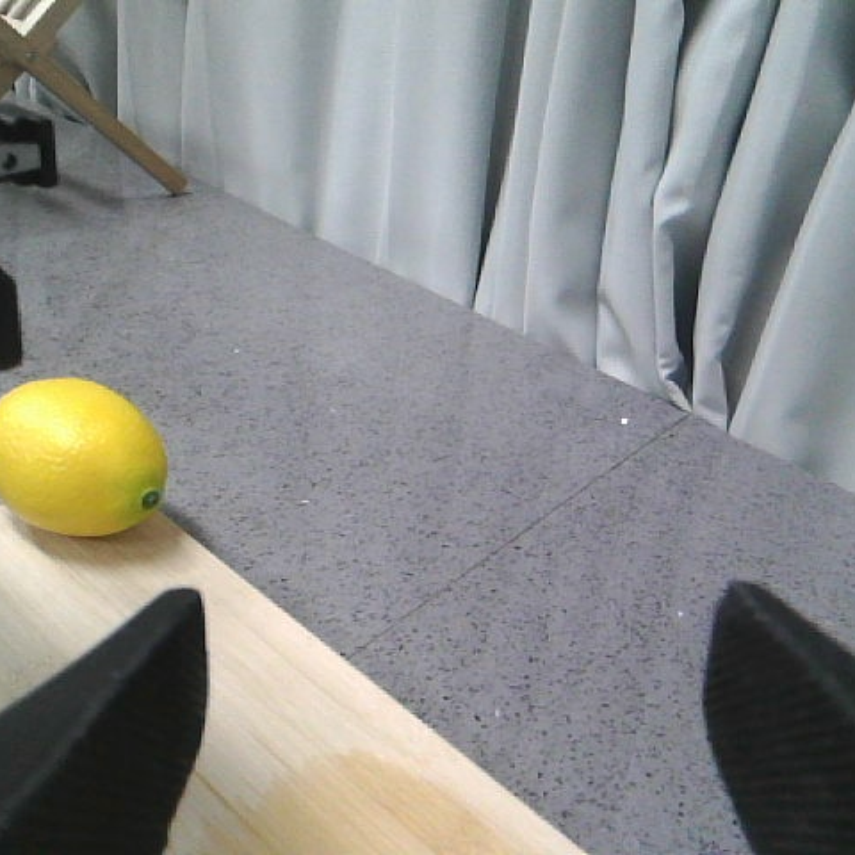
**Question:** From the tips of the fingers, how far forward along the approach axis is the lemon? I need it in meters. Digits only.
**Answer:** 0.227

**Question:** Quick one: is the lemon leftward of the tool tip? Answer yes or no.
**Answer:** Yes

